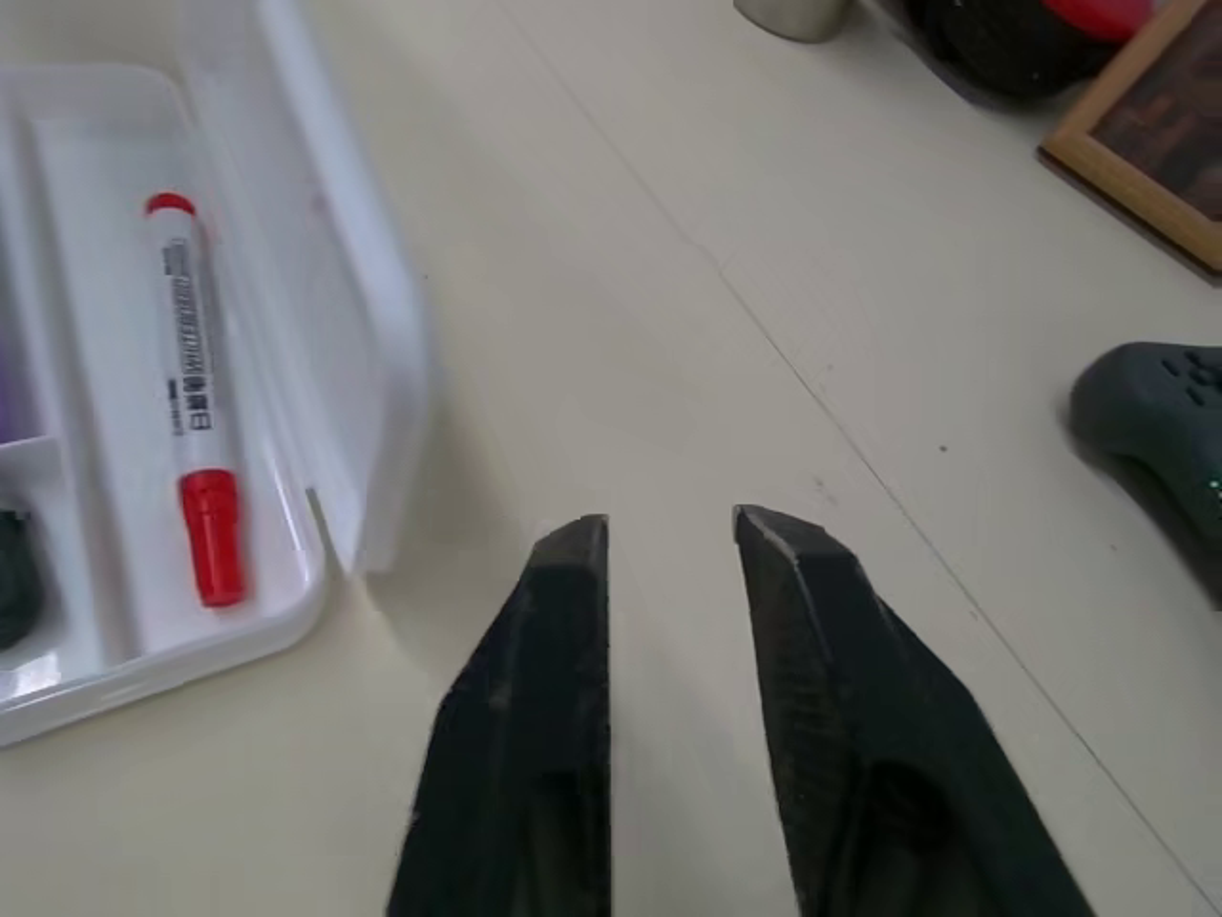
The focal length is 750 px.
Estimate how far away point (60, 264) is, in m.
0.206
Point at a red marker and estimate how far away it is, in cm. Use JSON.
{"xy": [197, 419], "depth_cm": 18.5}
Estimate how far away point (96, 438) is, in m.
0.185
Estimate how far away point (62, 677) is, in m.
0.158
